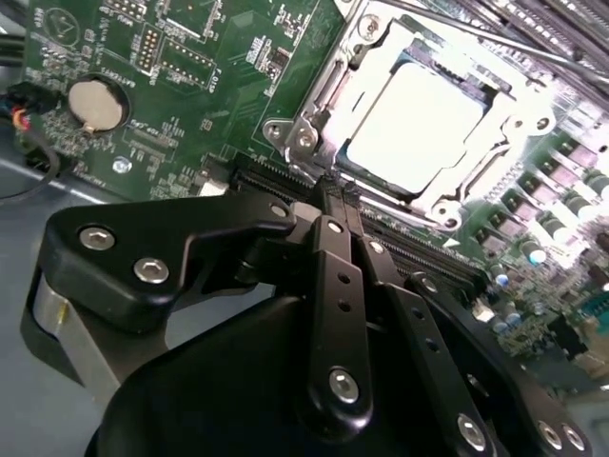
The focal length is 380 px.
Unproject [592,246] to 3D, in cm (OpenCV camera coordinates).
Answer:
(14.5, 1.0, 18.7)

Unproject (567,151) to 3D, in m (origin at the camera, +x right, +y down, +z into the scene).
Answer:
(0.110, -0.031, 0.155)

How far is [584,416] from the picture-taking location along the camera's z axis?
17.8 cm

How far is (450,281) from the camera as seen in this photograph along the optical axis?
0.646 feet

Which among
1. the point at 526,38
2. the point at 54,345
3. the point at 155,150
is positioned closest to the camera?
the point at 54,345

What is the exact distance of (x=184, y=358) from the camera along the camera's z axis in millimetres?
63

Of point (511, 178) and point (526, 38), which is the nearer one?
point (526, 38)

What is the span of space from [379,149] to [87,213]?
109mm

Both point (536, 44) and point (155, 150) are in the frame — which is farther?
point (155, 150)

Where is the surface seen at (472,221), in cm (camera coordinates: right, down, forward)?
(8.1, -0.2, 17.9)

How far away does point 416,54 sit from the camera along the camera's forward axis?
0.439 feet

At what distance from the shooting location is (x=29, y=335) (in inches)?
3.16

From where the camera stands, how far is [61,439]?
0.832 ft

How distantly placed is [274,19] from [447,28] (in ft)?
0.200

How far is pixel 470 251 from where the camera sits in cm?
19.0

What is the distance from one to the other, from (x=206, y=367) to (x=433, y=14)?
13.2cm

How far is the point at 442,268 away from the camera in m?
0.194

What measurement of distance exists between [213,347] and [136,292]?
17 millimetres

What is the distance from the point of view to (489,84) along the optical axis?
0.461 feet

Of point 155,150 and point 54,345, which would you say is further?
point 155,150

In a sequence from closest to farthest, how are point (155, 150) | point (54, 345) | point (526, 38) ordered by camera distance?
point (54, 345) → point (526, 38) → point (155, 150)

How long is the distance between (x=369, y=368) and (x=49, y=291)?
62 millimetres

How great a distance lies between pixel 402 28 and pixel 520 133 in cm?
6.5
